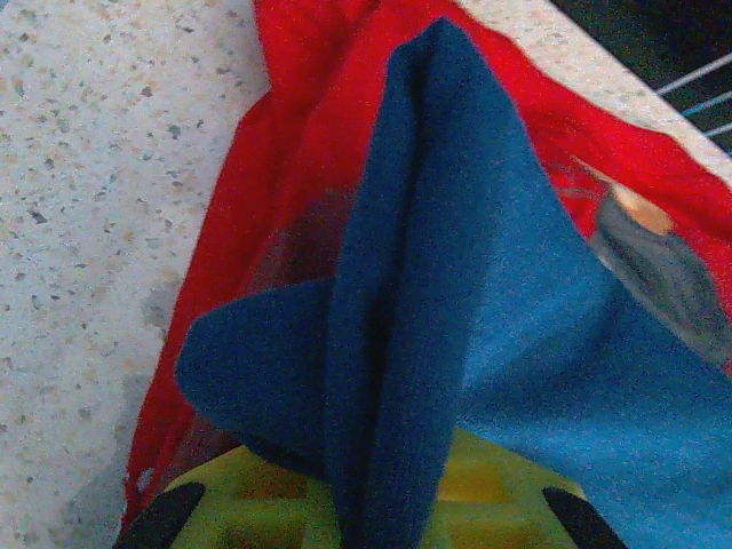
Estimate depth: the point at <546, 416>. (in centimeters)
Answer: 9.4 cm.
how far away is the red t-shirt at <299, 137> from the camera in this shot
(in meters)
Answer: 0.129 m.
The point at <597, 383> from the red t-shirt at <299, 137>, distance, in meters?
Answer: 0.101 m.
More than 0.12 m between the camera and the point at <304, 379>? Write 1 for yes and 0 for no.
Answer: 0
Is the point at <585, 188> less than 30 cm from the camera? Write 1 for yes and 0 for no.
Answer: 1
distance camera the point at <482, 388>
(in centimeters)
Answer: 9.1 cm.
